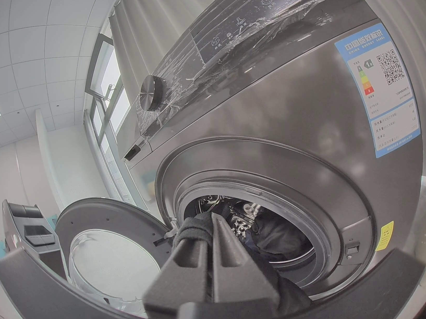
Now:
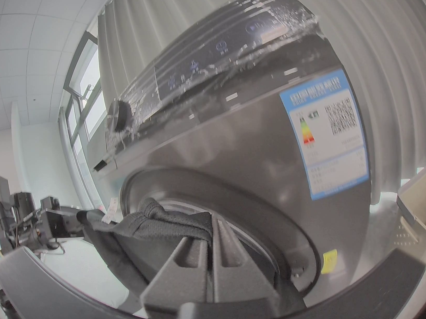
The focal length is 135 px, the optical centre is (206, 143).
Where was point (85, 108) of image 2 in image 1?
[109, 108]
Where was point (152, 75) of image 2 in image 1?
[189, 42]
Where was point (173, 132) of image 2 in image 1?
[220, 95]
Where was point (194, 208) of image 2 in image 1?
[245, 183]
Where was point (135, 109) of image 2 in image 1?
[173, 80]
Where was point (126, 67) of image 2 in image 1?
[145, 60]
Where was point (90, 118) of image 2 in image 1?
[114, 117]
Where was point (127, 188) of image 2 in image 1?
[163, 172]
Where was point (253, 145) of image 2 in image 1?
[315, 98]
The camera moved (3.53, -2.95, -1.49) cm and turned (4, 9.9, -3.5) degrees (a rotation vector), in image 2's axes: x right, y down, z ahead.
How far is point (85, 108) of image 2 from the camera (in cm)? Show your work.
Same point in image 1: (109, 108)
Lens distortion: too large to triangulate
Estimated depth ≈ 180.3 cm
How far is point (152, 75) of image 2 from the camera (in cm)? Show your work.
Same point in image 1: (189, 42)
Lens distortion: too large to triangulate
Estimated depth ≈ 17.4 cm
